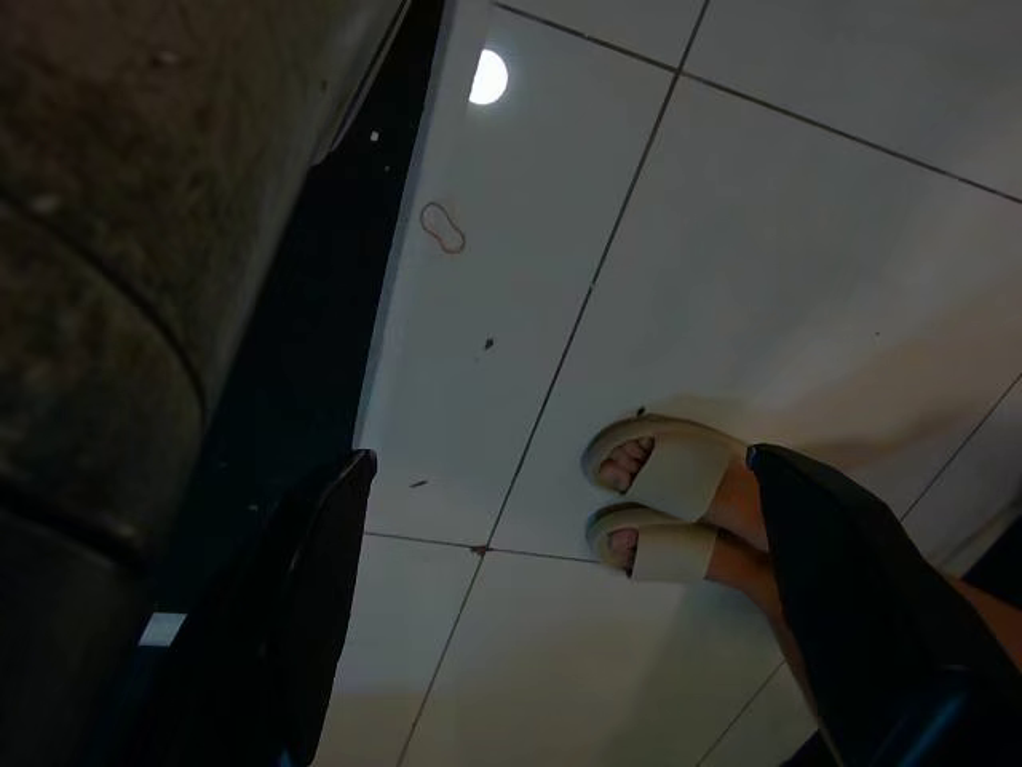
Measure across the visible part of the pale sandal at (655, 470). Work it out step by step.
Actual span ≈ 11.2 cm
Endpoints: (642, 503), (678, 419)
Apparent span = sqrt((678 - 642)^2 + (503 - 419)^2) = 91 px
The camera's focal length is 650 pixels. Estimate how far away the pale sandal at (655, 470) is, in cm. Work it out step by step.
Distance from the camera = focal length * actual span / apparent span = 650 * 11.2 / 91 = 80.0 cm
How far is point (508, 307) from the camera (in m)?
0.636
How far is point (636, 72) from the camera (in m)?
0.533
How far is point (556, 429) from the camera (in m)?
0.722
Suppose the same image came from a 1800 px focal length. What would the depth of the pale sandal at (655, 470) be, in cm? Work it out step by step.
Distance from the camera = focal length * actual span / apparent span = 1800 * 11.2 / 91 = 221.5 cm
